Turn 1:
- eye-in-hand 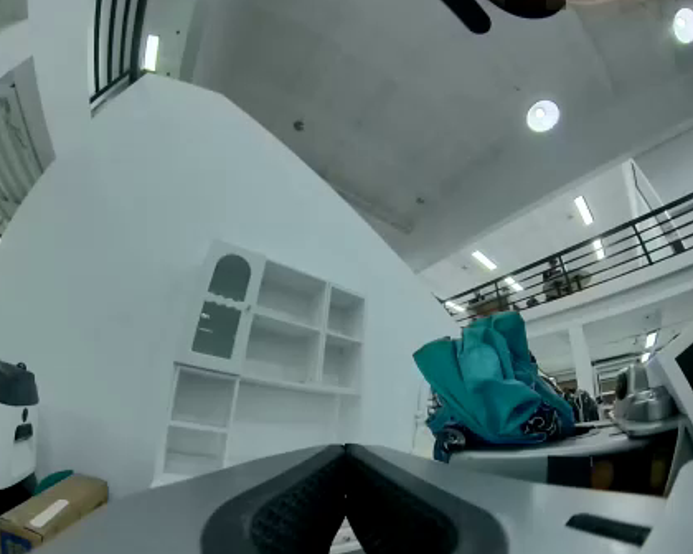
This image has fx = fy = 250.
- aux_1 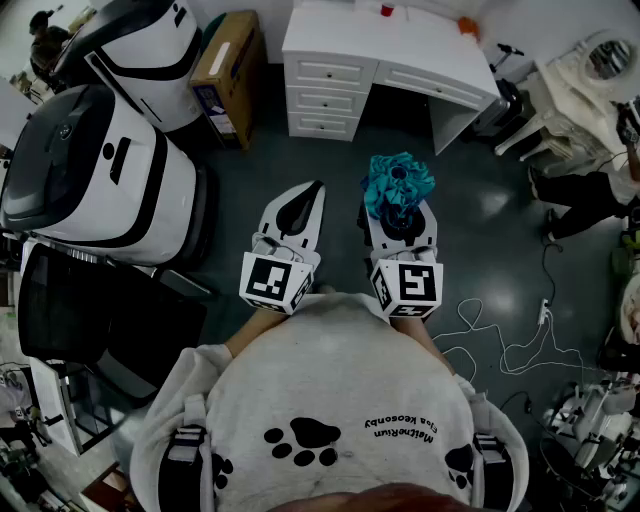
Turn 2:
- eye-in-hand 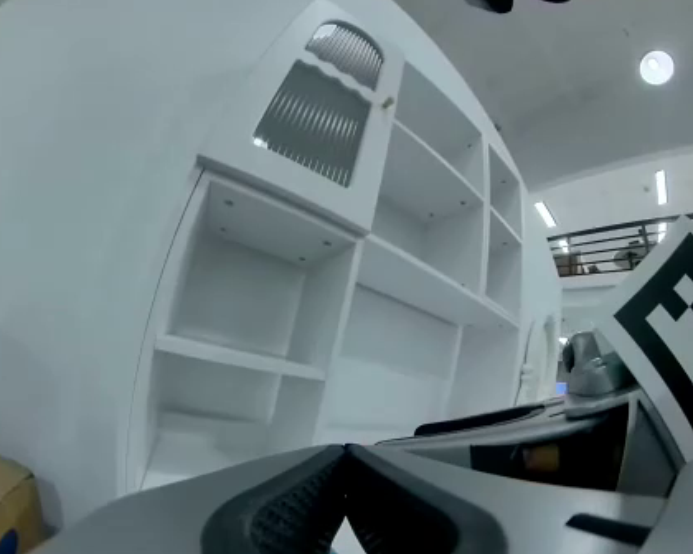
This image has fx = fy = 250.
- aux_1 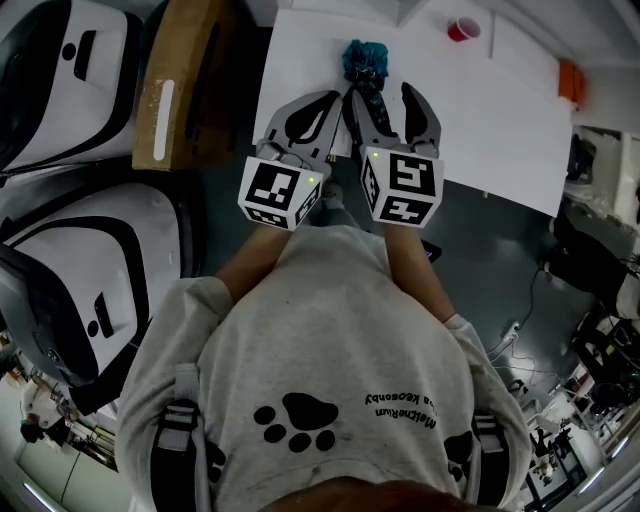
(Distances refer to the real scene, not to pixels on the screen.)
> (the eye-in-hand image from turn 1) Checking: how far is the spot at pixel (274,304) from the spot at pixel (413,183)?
The straight-line distance between the spot at pixel (274,304) and the spot at pixel (413,183) is 4.95 m.
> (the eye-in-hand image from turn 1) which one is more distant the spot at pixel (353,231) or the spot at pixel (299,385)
Depth comparison of the spot at pixel (353,231) and the spot at pixel (299,385): the farther is the spot at pixel (353,231).
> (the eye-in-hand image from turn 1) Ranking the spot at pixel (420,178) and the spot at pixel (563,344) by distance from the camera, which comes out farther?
When the spot at pixel (420,178) and the spot at pixel (563,344) are compared by camera distance, the farther is the spot at pixel (420,178).
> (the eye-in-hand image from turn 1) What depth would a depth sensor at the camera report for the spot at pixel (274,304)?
The distance from the camera to the spot at pixel (274,304) is 1.59 m.
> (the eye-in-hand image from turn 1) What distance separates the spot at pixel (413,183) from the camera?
The camera sees the spot at pixel (413,183) at a depth of 5.52 m.
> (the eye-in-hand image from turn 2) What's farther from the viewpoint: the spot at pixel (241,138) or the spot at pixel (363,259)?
When the spot at pixel (241,138) and the spot at pixel (363,259) are compared by camera distance, the farther is the spot at pixel (363,259).
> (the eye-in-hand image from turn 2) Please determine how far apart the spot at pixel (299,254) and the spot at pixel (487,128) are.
The actual distance between the spot at pixel (299,254) and the spot at pixel (487,128) is close to 1.74 m.
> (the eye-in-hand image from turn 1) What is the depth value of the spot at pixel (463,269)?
The spot at pixel (463,269) has a depth from the camera of 6.41 m.
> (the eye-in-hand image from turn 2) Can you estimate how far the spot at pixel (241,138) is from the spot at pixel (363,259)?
The distance of the spot at pixel (363,259) from the spot at pixel (241,138) is about 0.34 m.
